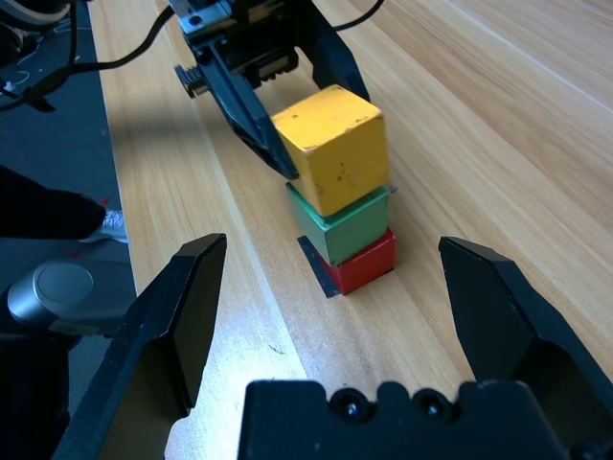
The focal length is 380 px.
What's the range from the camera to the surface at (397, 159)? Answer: Roughly 30.8 cm
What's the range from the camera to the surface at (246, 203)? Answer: Roughly 30.6 cm
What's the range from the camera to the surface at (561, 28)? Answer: Roughly 36.7 cm
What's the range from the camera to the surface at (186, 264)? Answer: Roughly 10.0 cm
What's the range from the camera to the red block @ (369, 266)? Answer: Roughly 23.4 cm
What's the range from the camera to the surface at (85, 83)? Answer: Roughly 175.2 cm
